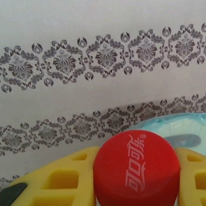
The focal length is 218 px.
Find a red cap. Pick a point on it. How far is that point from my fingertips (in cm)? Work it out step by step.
Where the fingertips would meet: pixel (136, 161), depth ~ 9.4 cm
Red cap: pixel (136, 168), depth ~ 7.2 cm
Forward = object depth - fingertip depth = 7.2 - 9.4 = -2.2 cm
Right of the fingertips ~ 0.0 cm
Down from the fingertips ~ -0.5 cm
Distance = sqrt(forward**2 + right**2 + down**2) = sqrt((-2.2)**2 + 0.0**2 + (-0.5)**2) = 2.3 cm
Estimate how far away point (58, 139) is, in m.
0.39
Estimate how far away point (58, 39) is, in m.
0.29
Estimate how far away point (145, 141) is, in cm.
8.1
